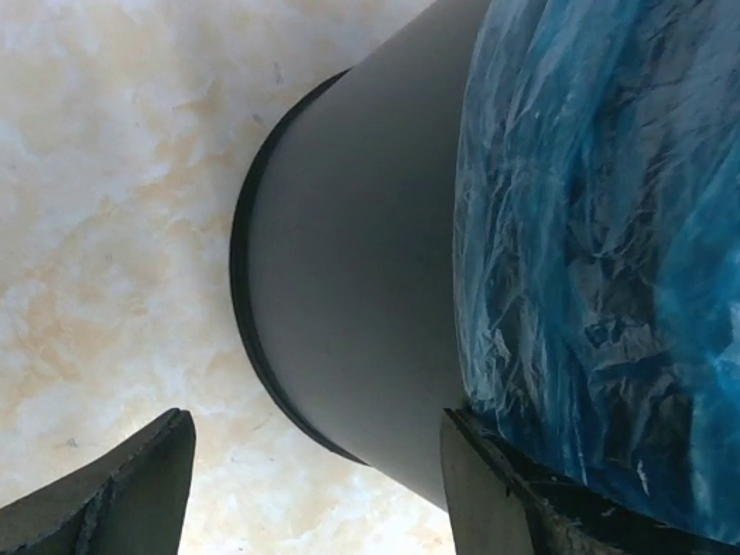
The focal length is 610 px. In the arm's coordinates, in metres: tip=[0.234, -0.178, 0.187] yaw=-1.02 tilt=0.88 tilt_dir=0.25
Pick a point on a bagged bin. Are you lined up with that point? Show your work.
Bagged bin: pixel (682, 168)
Spot straight below the gripper: (199, 363)
Offset right in the picture ≈ 0.032 m
Offset up in the picture ≈ 0.048 m
Picture right, in the arm's axes = (cos(yaw), sin(yaw)) = (cos(-1.02), sin(-1.02)) = (0.523, -0.852)
Picture up, in the arm's axes = (-sin(yaw), cos(yaw)) = (0.852, 0.523)
Move = offset right × picture right + offset up × picture up = 0.032 × (0.523, -0.852) + 0.048 × (0.852, 0.523) = (0.058, -0.002) m
New position = tip + move = (0.234, -0.178) + (0.058, -0.002) = (0.292, -0.180) m
Distance to move = √(0.058² + (-0.002)²) = 0.058 m
Lined up (within 0.02 m)? 0.058 ≥ 0.02, so no
